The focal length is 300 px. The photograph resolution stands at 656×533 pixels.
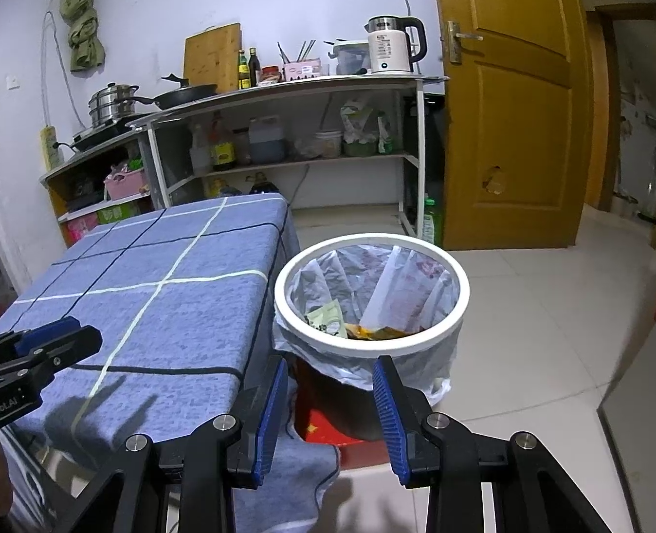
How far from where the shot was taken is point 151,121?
2.976 feet

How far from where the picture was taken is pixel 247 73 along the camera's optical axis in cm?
115.3

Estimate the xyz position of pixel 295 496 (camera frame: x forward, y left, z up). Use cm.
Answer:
(22.5, 3.2, -22.0)

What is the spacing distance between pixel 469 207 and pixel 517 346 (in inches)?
24.62

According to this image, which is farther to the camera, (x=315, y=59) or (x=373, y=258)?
(x=315, y=59)

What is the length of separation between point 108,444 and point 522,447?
0.258 meters

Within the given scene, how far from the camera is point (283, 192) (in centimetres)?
149.6

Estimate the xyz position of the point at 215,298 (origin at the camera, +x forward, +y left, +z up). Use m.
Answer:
(0.319, 0.126, -0.035)

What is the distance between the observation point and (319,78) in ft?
2.776

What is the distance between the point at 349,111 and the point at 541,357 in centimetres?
109.4

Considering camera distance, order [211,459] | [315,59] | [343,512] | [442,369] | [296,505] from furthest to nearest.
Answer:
[315,59] → [343,512] → [442,369] → [296,505] → [211,459]

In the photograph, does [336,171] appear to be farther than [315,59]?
Yes

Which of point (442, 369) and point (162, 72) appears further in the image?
point (162, 72)

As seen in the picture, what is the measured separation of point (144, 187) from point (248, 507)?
1198 millimetres

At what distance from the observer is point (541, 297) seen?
0.902 metres

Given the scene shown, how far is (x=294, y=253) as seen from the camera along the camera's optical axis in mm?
607

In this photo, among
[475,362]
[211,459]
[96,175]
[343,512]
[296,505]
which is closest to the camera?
[211,459]

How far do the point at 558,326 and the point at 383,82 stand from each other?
3.370ft

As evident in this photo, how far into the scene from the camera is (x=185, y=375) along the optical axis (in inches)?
8.70

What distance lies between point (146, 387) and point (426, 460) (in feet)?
0.783

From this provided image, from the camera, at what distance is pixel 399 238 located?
1.478 feet

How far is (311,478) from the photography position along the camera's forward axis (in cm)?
25.3

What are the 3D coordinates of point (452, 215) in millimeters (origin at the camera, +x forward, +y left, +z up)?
(1152, -510, 217)
